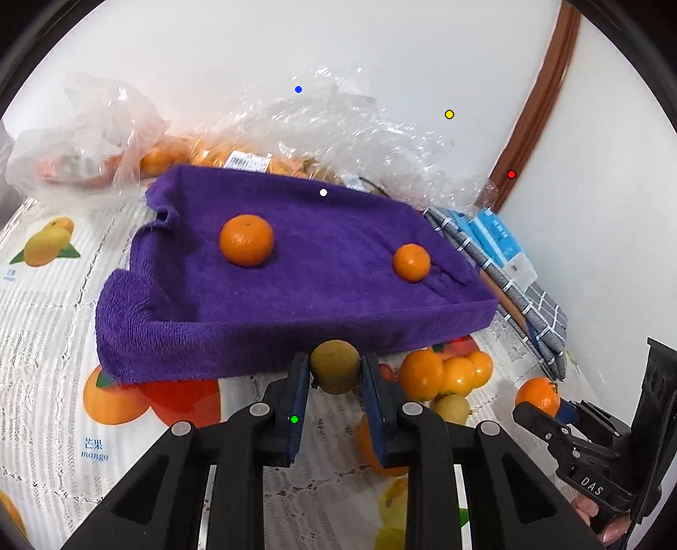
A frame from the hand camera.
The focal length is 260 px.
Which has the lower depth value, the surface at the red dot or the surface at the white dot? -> That's the surface at the white dot.
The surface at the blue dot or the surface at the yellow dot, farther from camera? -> The more distant is the surface at the yellow dot.
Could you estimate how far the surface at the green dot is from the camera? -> Roughly 0.078 m from the viewpoint.
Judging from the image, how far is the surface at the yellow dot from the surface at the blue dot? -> approx 0.339 m
